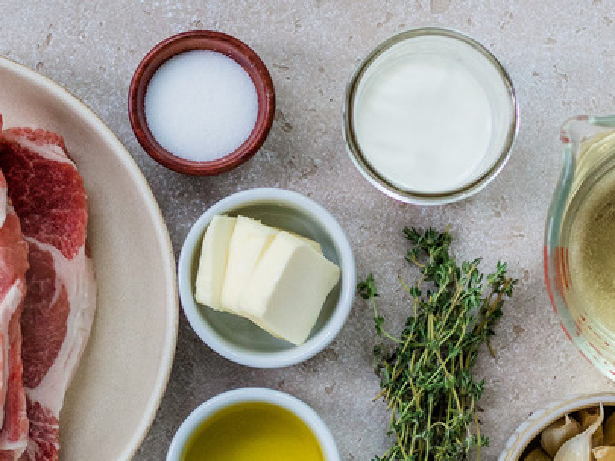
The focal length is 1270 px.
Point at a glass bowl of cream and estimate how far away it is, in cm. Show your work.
Pixel: (430, 116)
Edge pixels: (409, 202), (451, 31)
Size in the image = √((451 − 409)² + (202 − 31)²) = 176 px
Physical size ≈ 7.7 cm
Depth = focal length × physical size / size in the image = 1270 × 7.7 / 176 = 55.6 cm
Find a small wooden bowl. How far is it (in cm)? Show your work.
Pixel: (219, 47)
Edge pixels: (129, 106), (272, 91)
Size in the image = √((272 − 129)² + (106 − 91)²) = 144 px
Physical size ≈ 6.3 cm
Depth = focal length × physical size / size in the image = 1270 × 6.3 / 144 = 55.6 cm
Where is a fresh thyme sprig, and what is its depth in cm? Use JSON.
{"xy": [432, 395], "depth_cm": 56.1}
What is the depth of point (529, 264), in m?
0.587
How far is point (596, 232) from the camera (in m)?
0.536
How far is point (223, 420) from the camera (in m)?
0.577
